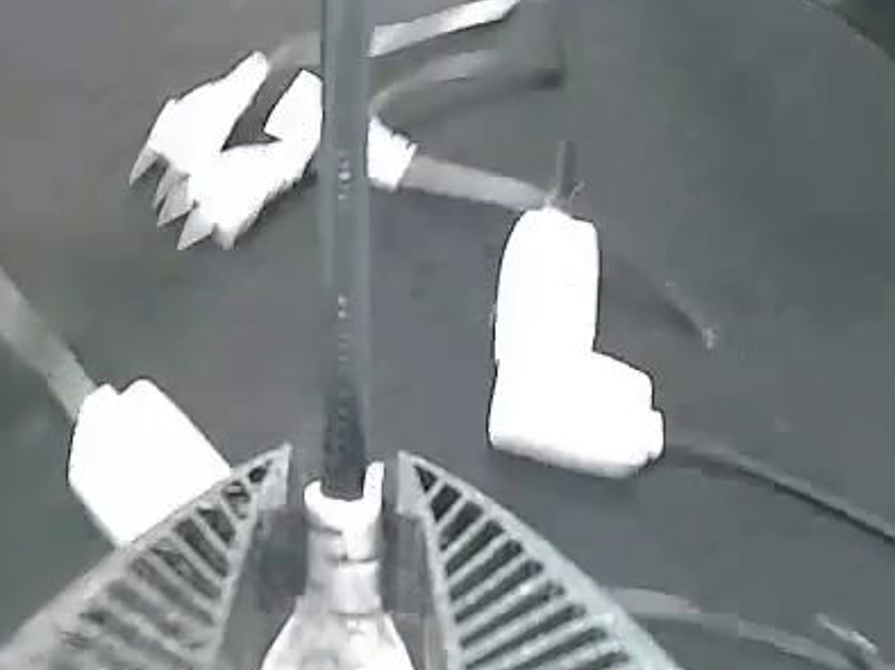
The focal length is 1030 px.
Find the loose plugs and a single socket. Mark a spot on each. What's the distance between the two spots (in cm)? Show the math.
Loose plugs: at (219, 153), depth ≈ 35.0 cm
Single socket: at (141, 455), depth ≈ 29.0 cm
Offset across the image ≈ 9.5 cm
Depth offset = 35.0 − 29.0 = 6.0 cm
Straight-line distance = √(offset across the image² + depth offset²) = √(9.5² + 6.0²) = 11.2 cm
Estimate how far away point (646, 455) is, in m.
0.334
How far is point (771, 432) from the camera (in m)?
0.353
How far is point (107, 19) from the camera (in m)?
0.367
